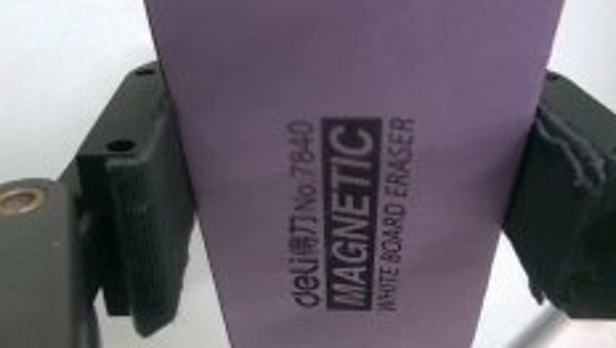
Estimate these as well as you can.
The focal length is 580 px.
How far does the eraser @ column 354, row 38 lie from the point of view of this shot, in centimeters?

Estimated at 8.3 centimeters.

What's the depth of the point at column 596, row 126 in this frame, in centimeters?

Its depth is about 8.6 centimeters.

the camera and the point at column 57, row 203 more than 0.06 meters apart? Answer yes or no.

Yes.

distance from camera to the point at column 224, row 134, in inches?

Somewhere near 3.7 inches.

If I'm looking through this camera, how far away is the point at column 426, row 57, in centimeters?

About 8.4 centimeters from the camera.

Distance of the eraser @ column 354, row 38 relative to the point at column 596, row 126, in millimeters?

About 39 millimeters.

